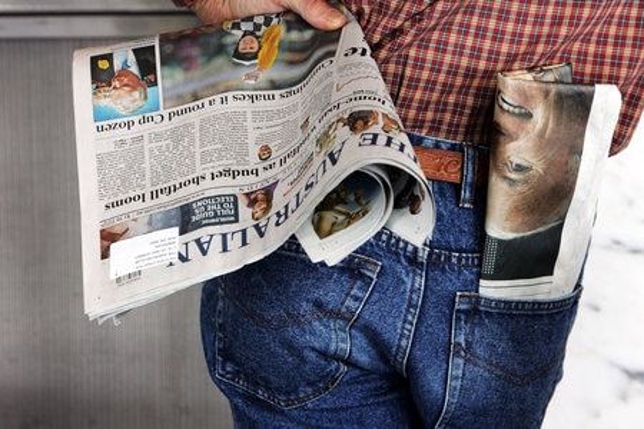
[request] What is the true 3D distance from the folded newspaper at column 233, row 156 to the jeans back pocket at column 288, row 325? Answer in centimeters. Format: JSON
[reply] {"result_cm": 19}
[request] What is the true 3D distance from the spot at pixel column 474, row 120 to the white sticker label on newspaper at column 143, row 252? Answer in centimeters. Format: JSON
[reply] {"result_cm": 37}
[request] What is the true 3D distance from the spot at pixel column 385, row 73 to the spot at pixel column 309, row 132? Answer in centimeters. Format: JSON
[reply] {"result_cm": 10}
[request] The white sticker label on newspaper at column 143, row 252 is how far from the camera? Answer in centimeters. Format: JSON
[reply] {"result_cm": 143}
[request] The spot at pixel column 309, row 132 is how far from the camera? Answer in centimeters. Format: JSON
[reply] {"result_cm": 144}
[request] What is the distance between the camera and the jeans back pocket at column 288, row 325? Answer in centimeters. Format: JSON
[reply] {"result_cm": 150}
[request] In this photo, does the folded newspaper at column 233, row 156 lie less than 200 cm from the point the shot was taken from? Format: JSON
[reply] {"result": true}
[request] Tell me the distance from the viewpoint to the spot at pixel column 232, row 366. Answer in centimeters. Format: JSON
[reply] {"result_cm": 159}
